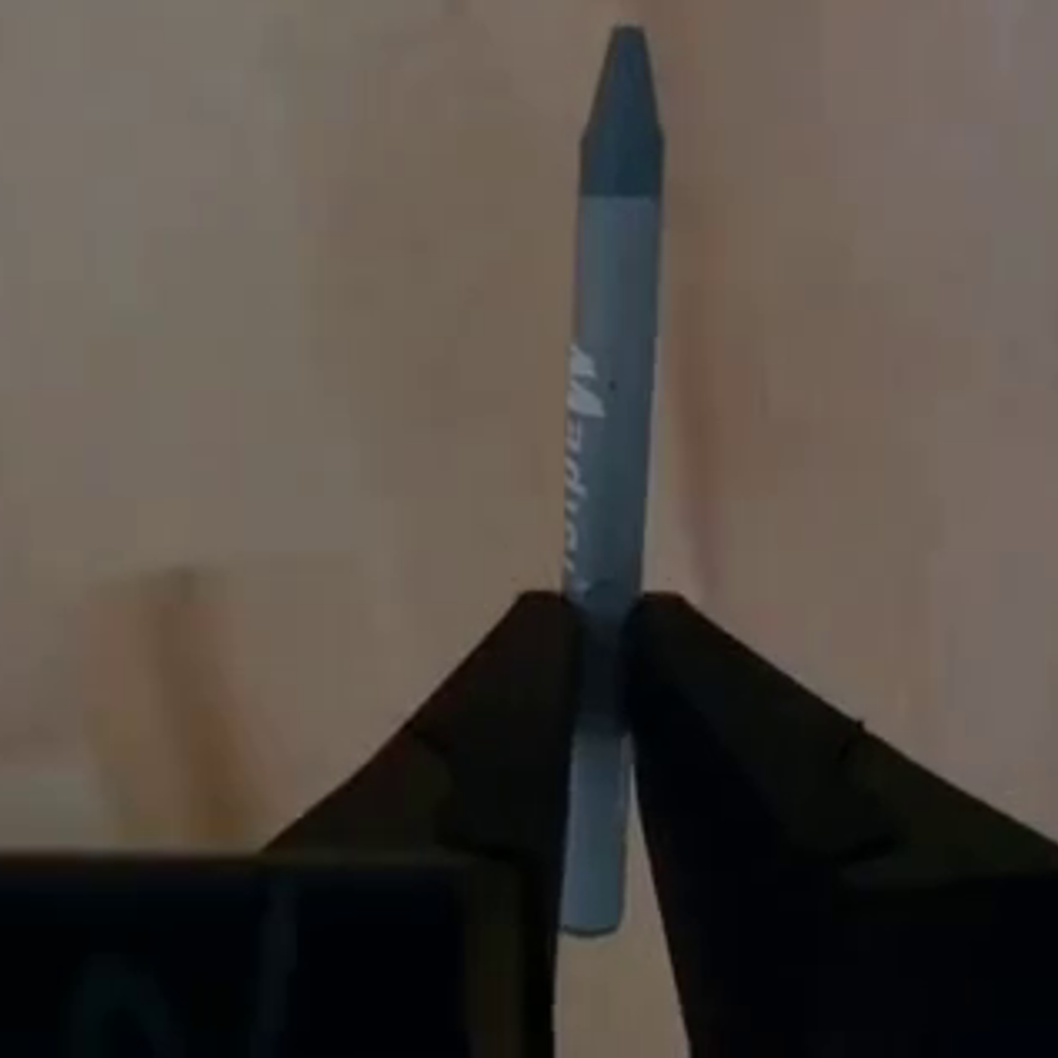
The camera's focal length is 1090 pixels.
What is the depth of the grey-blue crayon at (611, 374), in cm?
11.0
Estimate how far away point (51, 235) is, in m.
0.142
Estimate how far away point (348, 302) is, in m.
0.146
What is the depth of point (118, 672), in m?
0.159
